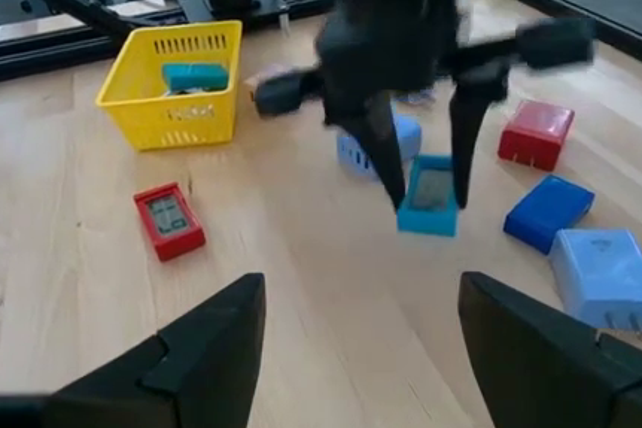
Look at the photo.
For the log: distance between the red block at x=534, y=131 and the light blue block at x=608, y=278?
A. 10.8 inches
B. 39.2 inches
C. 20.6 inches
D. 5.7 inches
D
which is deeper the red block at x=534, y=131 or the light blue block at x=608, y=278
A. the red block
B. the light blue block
A
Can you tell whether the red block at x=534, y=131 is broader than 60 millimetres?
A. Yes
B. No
B
